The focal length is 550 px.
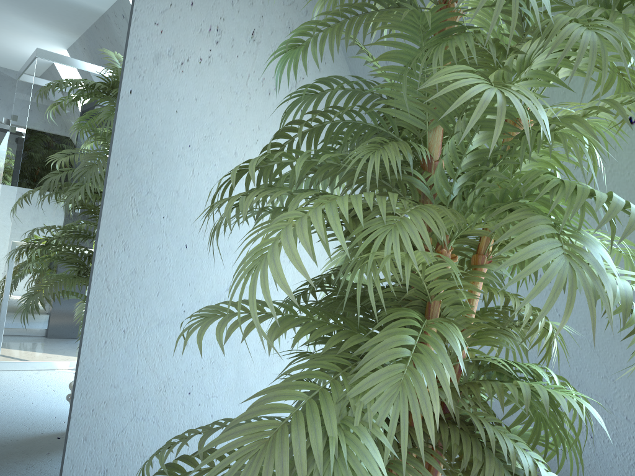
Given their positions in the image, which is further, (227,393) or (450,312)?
(227,393)

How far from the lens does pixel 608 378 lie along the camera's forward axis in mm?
1982

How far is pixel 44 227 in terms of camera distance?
1639 mm

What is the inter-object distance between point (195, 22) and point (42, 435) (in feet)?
4.60

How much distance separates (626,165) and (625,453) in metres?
1.23

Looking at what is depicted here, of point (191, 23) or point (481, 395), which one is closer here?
point (481, 395)

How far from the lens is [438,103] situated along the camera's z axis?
93 cm

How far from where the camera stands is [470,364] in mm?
1077

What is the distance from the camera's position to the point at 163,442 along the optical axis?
6.22ft

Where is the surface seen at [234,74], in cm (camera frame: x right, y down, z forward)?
(-29, -57, 192)

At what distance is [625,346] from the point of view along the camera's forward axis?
185 centimetres

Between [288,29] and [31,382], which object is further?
[288,29]

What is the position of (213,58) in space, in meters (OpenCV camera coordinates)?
(-0.36, -0.61, 1.87)

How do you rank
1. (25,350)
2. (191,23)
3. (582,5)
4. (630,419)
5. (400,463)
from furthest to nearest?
(630,419)
(191,23)
(25,350)
(400,463)
(582,5)

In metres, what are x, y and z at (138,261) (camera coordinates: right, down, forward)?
(-0.58, 0.08, 1.79)

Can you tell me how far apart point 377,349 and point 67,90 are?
1.33 m

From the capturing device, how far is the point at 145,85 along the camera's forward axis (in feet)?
5.75

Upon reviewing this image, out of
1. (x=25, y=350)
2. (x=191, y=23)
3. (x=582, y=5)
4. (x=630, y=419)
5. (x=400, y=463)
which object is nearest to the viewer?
(x=582, y=5)

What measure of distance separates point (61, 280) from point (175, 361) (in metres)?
0.47

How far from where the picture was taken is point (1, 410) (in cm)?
162

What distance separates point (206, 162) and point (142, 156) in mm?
219

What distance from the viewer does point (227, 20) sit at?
6.21 ft

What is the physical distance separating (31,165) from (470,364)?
1.33 meters
